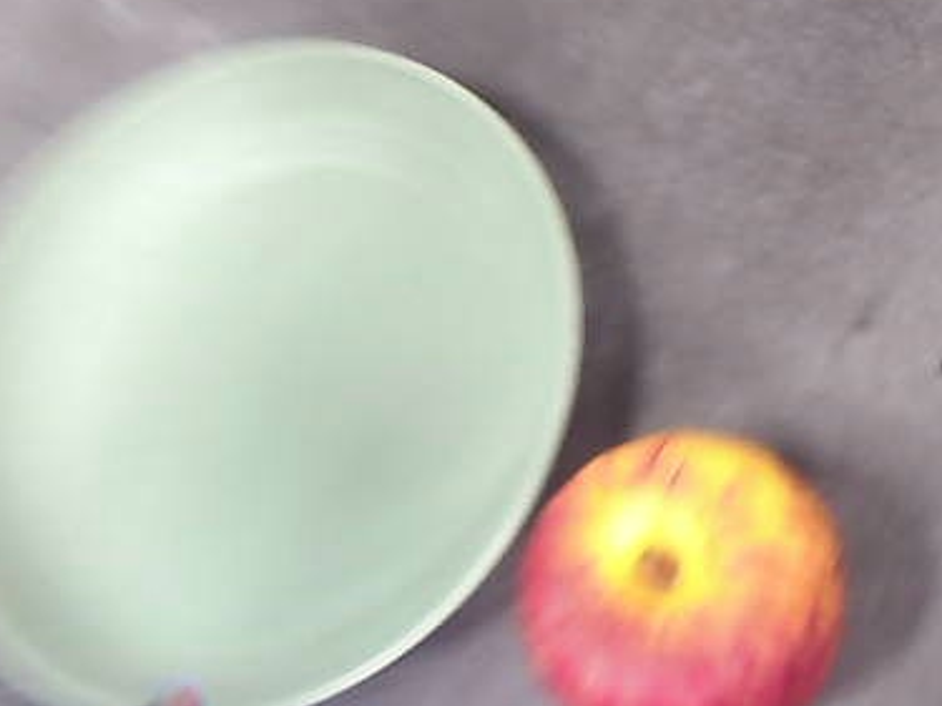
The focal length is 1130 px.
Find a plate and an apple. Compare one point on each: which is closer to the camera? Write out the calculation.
Plate: at (242, 368), depth ≈ 34.4 cm
Apple: at (684, 584), depth ≈ 23.2 cm
Compare the depths: 23.2 < 34.4
Answer: apple
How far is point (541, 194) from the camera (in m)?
0.308
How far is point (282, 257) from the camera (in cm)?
35.1
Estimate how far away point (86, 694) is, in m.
0.311
